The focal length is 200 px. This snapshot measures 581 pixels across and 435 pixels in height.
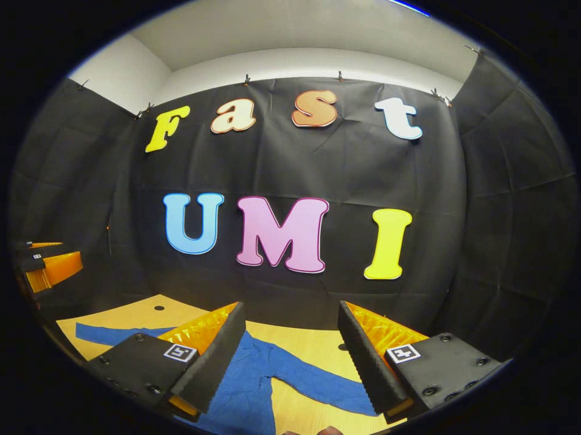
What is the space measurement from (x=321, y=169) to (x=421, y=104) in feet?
2.136

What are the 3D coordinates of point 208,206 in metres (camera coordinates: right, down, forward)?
(-0.340, -0.055, 0.746)

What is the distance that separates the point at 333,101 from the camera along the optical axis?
0.670m

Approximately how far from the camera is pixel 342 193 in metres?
0.660

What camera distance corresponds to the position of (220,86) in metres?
0.818

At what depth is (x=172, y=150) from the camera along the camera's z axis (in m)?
0.785

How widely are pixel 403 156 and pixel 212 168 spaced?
0.782 meters

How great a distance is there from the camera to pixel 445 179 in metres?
0.575

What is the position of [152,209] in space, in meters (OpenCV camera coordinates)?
(-0.698, -0.054, 0.790)

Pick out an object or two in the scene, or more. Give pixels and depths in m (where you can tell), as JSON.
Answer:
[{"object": "shirt", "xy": [244, 393]}, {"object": "table", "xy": [311, 347], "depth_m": 0.541}]

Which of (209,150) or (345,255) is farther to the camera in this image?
(209,150)

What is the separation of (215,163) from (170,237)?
0.436 metres

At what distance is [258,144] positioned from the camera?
71.7 cm

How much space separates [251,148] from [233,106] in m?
0.312

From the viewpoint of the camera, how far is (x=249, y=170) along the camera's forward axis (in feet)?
2.371

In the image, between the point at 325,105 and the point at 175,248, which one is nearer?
the point at 325,105

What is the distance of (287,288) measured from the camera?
2.279ft

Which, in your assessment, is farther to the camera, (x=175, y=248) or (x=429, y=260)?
(x=175, y=248)
